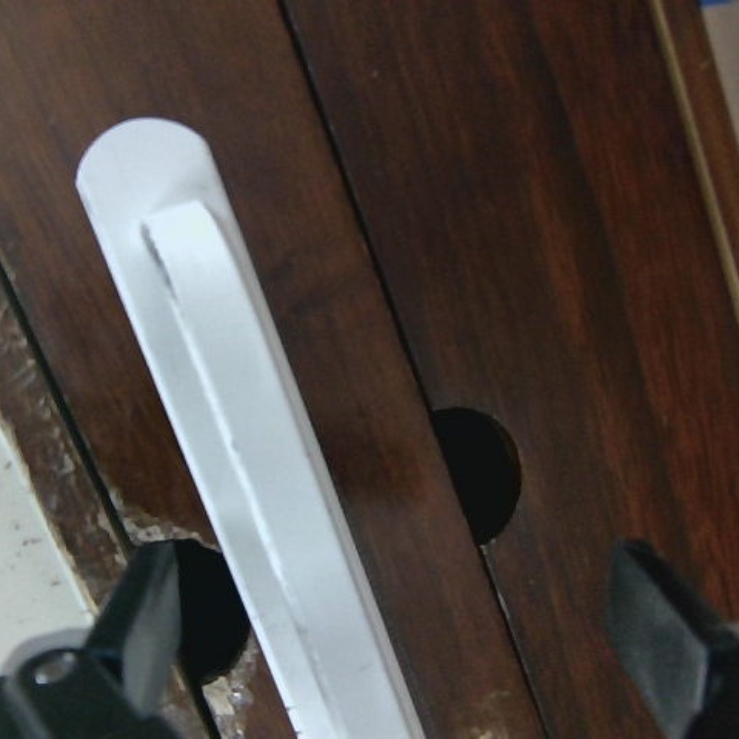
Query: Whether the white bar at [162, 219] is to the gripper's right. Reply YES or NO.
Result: NO
